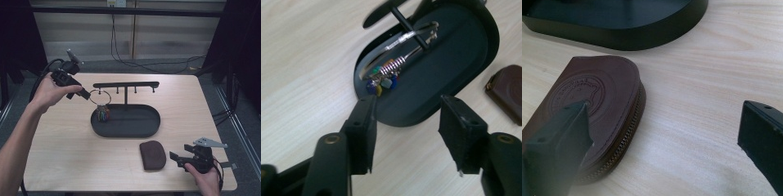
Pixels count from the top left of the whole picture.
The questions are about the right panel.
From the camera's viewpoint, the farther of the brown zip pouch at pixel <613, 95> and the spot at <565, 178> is the brown zip pouch at pixel <613, 95>.
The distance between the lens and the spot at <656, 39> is 20.6 cm.
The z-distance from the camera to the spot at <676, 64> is 19.6 cm.
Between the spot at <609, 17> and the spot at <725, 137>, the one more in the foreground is the spot at <725, 137>.
